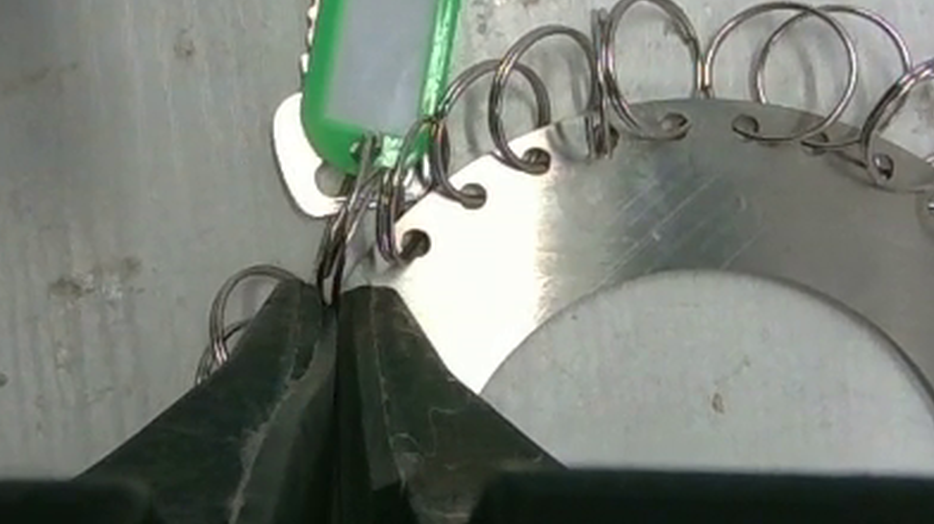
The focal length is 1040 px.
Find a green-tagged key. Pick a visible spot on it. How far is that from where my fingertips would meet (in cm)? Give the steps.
Where the fingertips would meet: pixel (333, 311), depth: about 14.9 cm
Green-tagged key: pixel (380, 55), depth: about 16.4 cm
Ahead = object depth - fingertip depth = 16.4 - 14.9 = 1.5 cm
Right of the fingertips: about 0.7 cm
Down from the fingertips: about -3.8 cm
Straight-line distance = sqrt(ahead^2 + right^2 + down^2) = sqrt(1.5^2 + 0.7^2 + (-3.8)^2) = 4.1 cm
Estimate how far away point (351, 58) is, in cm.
16.4
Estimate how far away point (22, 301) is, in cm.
16.1
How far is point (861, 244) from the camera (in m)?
0.17
